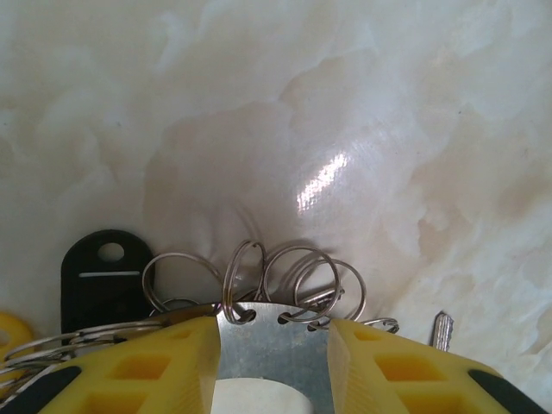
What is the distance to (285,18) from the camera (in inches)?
3.15

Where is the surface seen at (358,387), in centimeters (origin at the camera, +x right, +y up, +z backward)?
(1.7, -3.4, -6.4)

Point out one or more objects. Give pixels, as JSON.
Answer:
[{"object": "keyring", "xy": [276, 346]}]

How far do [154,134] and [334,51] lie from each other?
0.050 m

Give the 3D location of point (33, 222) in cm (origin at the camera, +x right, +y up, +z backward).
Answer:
(-5.6, -0.3, -8.0)

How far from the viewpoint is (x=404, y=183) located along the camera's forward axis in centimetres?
10.6

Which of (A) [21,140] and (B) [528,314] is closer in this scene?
(A) [21,140]

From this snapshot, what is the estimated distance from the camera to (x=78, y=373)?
0.063 m

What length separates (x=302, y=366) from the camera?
0.351 ft

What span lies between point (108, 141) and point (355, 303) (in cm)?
9.2

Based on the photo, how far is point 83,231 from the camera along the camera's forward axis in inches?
3.30

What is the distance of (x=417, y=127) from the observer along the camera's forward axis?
0.329 ft

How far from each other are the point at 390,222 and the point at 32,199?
0.100m

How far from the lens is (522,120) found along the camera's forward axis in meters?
0.110

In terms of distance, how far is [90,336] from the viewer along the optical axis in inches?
3.41

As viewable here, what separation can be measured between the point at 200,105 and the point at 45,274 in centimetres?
5.8

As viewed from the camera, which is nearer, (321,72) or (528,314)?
(321,72)

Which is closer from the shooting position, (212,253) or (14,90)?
(14,90)
